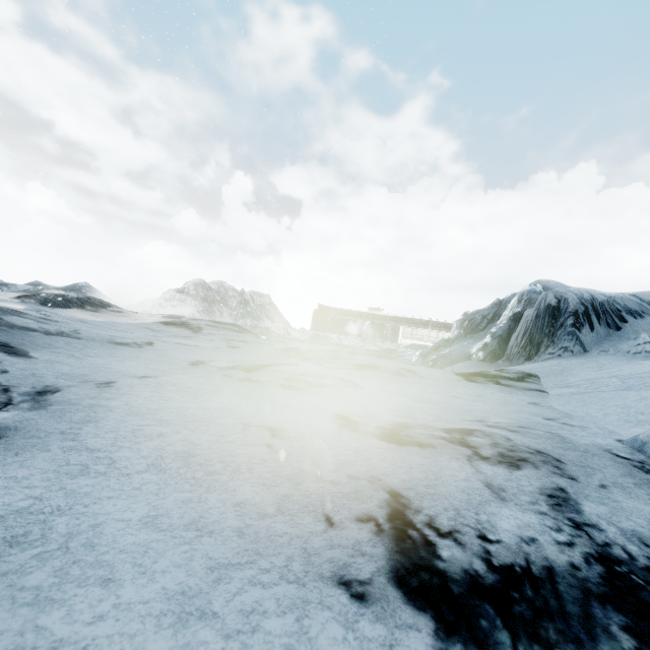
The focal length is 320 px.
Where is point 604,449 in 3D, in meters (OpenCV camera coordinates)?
(2.18, 0.97, 2.53)

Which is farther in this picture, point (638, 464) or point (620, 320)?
point (620, 320)

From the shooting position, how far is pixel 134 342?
5.61m

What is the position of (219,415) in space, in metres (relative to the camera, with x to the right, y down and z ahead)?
(-0.77, 0.66, 2.37)

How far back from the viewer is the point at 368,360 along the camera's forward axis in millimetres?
7055

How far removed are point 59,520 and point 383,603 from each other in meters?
1.08

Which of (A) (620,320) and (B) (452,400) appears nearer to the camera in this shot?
(B) (452,400)

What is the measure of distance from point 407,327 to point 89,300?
40.5 m

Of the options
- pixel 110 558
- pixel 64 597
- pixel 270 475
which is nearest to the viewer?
pixel 64 597

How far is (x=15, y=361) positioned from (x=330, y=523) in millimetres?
3195

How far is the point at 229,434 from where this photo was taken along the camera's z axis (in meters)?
2.05

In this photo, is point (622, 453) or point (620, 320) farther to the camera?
point (620, 320)

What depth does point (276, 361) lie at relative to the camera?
6.06 metres

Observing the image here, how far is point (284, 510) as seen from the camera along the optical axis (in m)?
1.31

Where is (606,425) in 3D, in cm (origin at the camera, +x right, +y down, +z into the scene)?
(310, 110, 358)

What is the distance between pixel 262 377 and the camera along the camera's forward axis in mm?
3947

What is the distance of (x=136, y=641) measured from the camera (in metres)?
0.75

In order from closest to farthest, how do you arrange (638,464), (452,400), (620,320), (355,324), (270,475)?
(270,475), (638,464), (452,400), (620,320), (355,324)

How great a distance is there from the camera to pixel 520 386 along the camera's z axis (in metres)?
6.21

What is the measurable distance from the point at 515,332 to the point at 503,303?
15.5 ft

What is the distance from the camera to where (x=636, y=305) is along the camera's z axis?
33.3 feet

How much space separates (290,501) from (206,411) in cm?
129

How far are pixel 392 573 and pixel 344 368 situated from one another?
15.5ft
